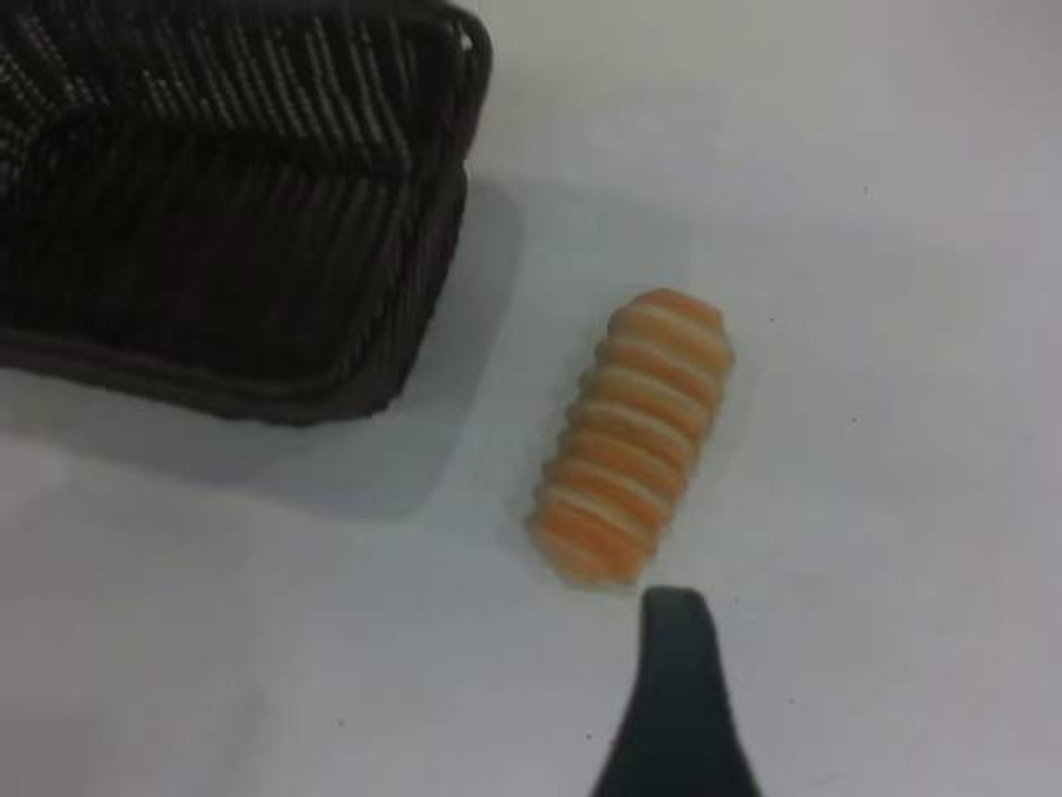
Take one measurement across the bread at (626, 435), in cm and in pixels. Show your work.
Physical size ≈ 6.0 cm
Endpoints: (569, 410), (692, 464)
Size in pixels = √((692 − 569)² + (464 − 410)²) = 134 px
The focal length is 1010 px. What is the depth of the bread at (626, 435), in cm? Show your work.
Depth = focal length × physical size ÷ size in pixels = 1010 × 6.0 ÷ 134 = 45.2 cm
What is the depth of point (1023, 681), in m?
0.431
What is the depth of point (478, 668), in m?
0.443
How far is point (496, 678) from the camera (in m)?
0.441
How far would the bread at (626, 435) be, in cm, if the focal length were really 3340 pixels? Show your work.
Depth = focal length × physical size ÷ size in pixels = 3340 × 6.0 ÷ 134 = 149.6 cm
